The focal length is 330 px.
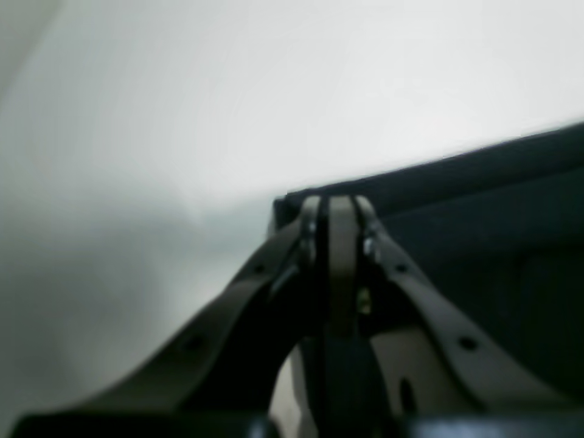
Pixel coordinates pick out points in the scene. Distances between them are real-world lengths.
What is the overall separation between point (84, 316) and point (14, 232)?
0.287 feet

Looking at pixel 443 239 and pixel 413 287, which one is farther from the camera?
pixel 443 239

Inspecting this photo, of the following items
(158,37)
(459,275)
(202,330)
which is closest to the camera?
(202,330)

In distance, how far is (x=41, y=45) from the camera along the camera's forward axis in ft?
0.931

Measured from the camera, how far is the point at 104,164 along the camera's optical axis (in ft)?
0.873

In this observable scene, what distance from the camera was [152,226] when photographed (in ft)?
0.834

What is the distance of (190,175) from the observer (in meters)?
0.251

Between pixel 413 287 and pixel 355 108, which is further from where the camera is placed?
pixel 355 108

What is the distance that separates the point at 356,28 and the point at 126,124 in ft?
0.601

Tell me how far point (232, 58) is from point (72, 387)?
0.871 feet

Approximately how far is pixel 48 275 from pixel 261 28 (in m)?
0.243

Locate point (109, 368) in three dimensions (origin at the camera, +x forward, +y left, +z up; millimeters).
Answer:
(250, 128, -107)

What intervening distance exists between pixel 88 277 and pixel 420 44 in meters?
0.291

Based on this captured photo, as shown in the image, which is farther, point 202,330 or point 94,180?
point 94,180

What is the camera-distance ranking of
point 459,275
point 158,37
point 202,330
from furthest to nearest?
1. point 158,37
2. point 459,275
3. point 202,330

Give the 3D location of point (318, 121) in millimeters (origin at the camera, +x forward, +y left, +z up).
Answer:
(233, -20, 68)

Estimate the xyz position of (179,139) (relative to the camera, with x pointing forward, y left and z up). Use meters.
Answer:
(0.256, 0.081, 0.059)

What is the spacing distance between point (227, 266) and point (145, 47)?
0.179m

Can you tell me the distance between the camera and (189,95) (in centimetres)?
25.6

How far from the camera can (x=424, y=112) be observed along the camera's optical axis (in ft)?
0.709

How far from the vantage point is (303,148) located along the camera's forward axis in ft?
0.768

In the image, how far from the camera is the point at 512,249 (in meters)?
0.173

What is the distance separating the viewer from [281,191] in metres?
0.234
